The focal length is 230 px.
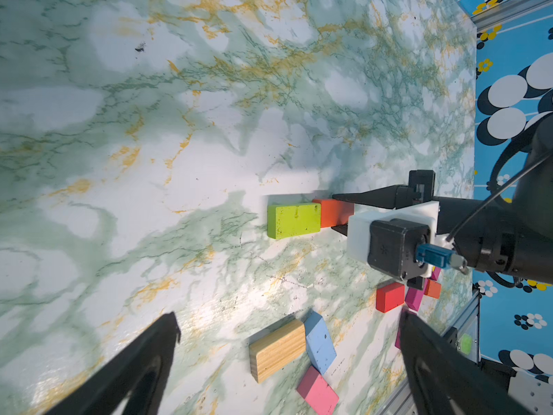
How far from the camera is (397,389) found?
42.2cm

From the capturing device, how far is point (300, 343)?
0.253m

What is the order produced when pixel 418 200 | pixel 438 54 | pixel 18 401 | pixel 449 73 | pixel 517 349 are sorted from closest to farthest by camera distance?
pixel 18 401 → pixel 418 200 → pixel 438 54 → pixel 449 73 → pixel 517 349

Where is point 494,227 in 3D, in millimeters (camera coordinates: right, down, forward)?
(175, 15, 182)

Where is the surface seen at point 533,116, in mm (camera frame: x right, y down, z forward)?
(654, -217, 557)

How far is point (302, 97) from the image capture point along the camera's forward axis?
0.246 m

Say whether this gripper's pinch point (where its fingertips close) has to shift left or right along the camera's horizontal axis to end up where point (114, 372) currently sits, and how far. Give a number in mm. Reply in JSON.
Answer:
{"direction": "left", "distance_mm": 48}

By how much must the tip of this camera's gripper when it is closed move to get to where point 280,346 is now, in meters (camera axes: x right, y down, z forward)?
(0.001, 0.082, 0.139)

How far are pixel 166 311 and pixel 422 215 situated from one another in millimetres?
203

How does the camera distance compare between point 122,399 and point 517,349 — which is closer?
point 122,399

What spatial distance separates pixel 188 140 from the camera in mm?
184

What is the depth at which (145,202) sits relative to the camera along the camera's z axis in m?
0.170

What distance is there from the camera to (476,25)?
59.4cm

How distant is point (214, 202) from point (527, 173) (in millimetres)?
226

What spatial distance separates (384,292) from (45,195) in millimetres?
390

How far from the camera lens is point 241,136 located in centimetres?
20.9

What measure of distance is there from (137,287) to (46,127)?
0.357 ft

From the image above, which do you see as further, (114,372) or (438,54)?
(438,54)

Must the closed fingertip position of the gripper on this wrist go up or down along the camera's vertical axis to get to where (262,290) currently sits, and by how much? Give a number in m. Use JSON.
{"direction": "down", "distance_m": 0.031}

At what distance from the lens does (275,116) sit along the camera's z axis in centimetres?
22.8

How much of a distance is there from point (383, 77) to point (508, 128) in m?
0.537

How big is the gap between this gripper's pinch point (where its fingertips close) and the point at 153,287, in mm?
124

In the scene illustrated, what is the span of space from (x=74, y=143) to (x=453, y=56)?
0.688 meters

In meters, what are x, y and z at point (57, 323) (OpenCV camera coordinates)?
(-0.133, 0.065, 0.150)

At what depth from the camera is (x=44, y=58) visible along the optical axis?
0.134 m

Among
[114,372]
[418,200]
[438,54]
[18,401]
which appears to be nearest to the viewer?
[114,372]

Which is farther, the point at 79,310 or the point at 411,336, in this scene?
the point at 79,310
